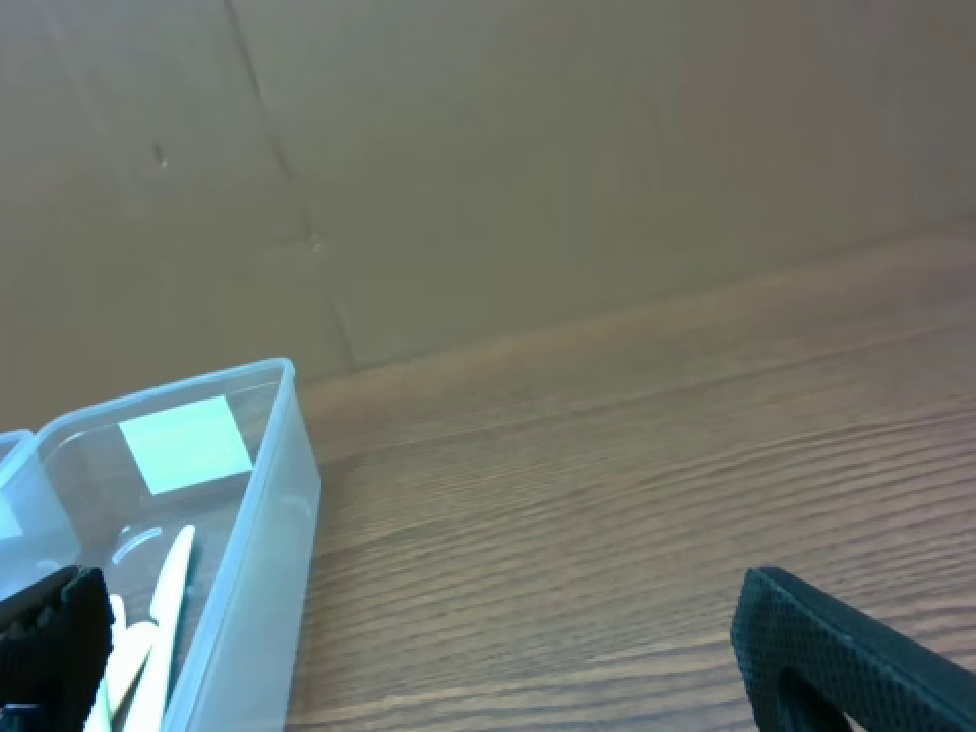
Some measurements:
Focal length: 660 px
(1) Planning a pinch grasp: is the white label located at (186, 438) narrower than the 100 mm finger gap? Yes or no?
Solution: Yes
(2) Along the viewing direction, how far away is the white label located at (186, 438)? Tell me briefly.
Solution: Maybe 472 mm.
